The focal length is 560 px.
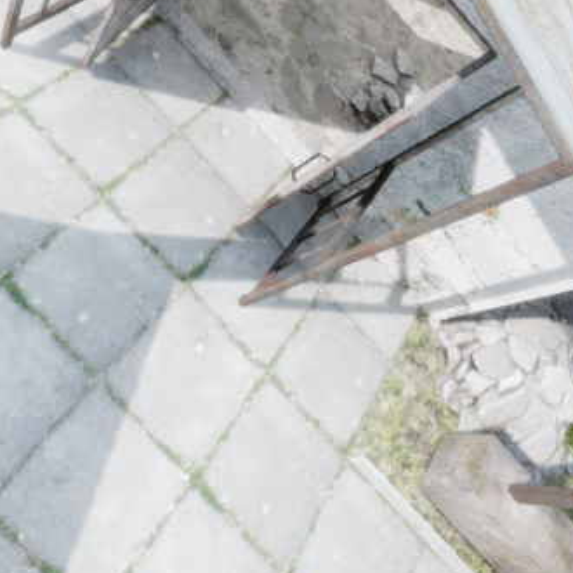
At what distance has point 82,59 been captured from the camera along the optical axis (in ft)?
14.0

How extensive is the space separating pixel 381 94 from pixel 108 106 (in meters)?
3.30

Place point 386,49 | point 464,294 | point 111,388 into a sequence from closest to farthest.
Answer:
point 111,388, point 464,294, point 386,49

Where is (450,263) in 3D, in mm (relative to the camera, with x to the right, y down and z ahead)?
(1516, -273, 5433)

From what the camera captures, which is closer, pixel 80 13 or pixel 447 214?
pixel 447 214

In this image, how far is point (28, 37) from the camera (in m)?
4.23

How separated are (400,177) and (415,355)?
1.85m

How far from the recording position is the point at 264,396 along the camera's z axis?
4.81 meters

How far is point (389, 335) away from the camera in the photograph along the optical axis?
5.74 meters

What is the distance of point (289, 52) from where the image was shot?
19.0 ft

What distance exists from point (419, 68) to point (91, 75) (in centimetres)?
440

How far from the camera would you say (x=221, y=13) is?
536 cm

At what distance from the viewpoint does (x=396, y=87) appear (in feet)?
21.8

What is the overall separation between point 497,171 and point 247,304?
2.29 metres

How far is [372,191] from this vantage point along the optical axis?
14.8ft

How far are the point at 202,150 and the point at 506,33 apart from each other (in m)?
3.32

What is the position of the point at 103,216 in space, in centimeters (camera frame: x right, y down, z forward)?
(-148, -58, 431)

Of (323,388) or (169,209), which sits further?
(323,388)

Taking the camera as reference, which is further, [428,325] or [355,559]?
[428,325]

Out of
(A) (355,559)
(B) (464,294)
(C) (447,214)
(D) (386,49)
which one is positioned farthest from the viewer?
(D) (386,49)

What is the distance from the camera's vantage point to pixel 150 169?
4634 mm

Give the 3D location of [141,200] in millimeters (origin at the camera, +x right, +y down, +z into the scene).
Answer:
(-1227, -738, 4529)

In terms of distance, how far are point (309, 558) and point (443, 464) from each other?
151cm
